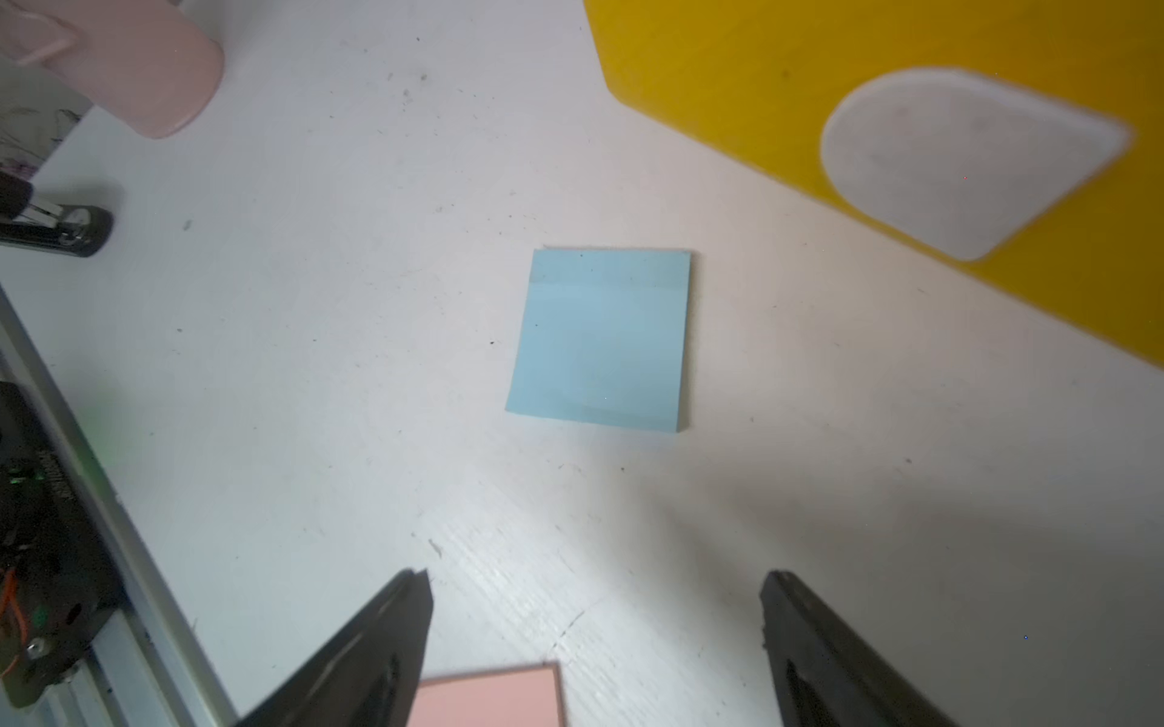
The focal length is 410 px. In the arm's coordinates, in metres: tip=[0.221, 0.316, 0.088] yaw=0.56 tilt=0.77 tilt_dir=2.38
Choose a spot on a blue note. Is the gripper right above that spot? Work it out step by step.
Blue note: at (604, 326)
Going straight down, the gripper lands at: (629, 548)
Offset right in the image: about -0.010 m
Offset up in the image: about 0.090 m
Image right, in the arm's axes = (cos(yaw), sin(yaw)) = (cos(0.56), sin(0.56)) = (0.847, 0.531)
Image up, in the arm's axes = (-sin(yaw), cos(yaw)) = (-0.531, 0.847)
Move = offset right * image right + offset up * image up = -0.010 * (0.847, 0.531) + 0.090 * (-0.531, 0.847) = (-0.056, 0.071) m
Target = tip + move = (0.221, 0.316) + (-0.056, 0.071) = (0.165, 0.387) m
Distance to move = sqrt((-0.056)^2 + 0.071^2) = 0.090 m
Lined up (within 0.02 m)? 0.090 >= 0.02, so no
